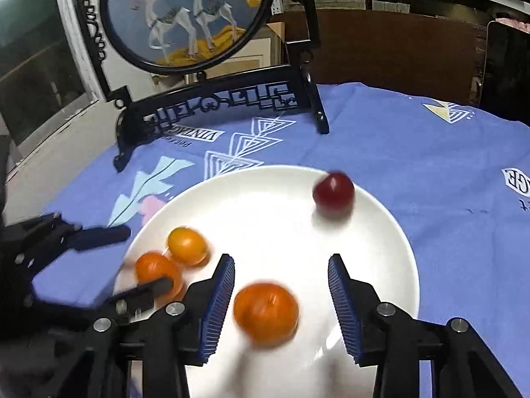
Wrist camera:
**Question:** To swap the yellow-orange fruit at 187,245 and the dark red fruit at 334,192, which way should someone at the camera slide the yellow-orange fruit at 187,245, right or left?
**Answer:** right

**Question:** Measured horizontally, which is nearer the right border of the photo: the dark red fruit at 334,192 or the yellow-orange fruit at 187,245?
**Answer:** the dark red fruit

